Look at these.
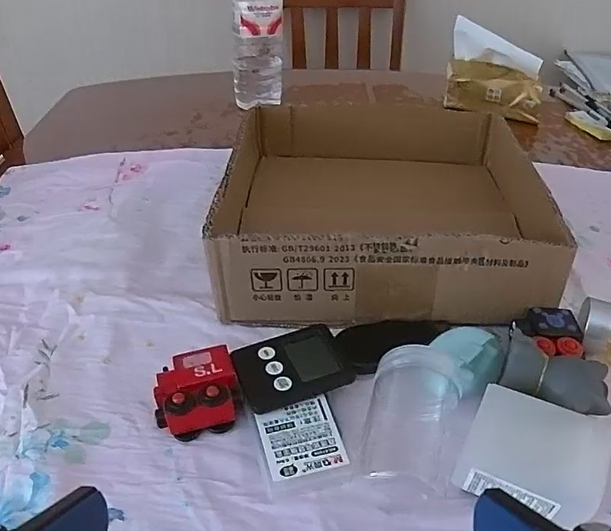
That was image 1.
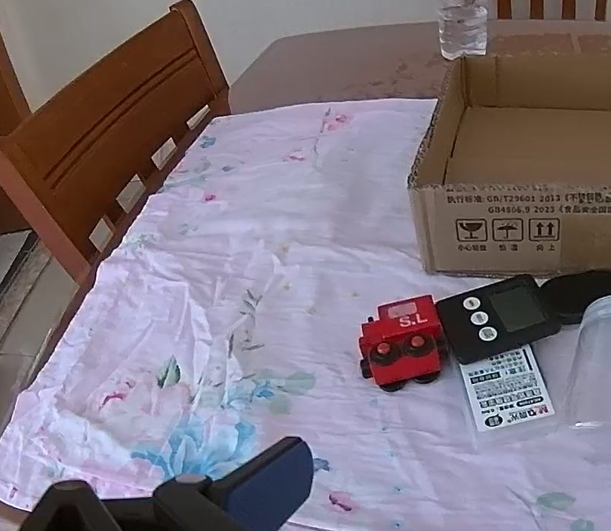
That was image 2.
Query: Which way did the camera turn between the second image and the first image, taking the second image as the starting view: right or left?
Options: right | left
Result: right
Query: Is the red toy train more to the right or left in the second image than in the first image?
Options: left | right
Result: right
